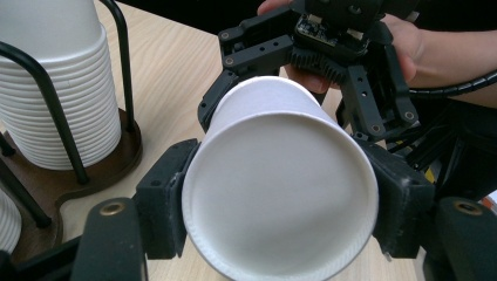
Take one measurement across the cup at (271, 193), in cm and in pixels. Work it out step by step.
Real size: about 5.2 cm
Endpoints: (203, 257), (340, 129)
Apparent size = sqrt((340 - 203)^2 + (257 - 129)^2) = 187 px
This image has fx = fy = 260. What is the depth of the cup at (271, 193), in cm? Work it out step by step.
Depth = focal length * real size / apparent size = 260 * 5.2 / 187 = 7.2 cm
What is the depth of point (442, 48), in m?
0.21
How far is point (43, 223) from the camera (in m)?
0.17
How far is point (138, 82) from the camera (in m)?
0.31
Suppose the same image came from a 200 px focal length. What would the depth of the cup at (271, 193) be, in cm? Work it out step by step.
Depth = focal length * real size / apparent size = 200 * 5.2 / 187 = 5.6 cm
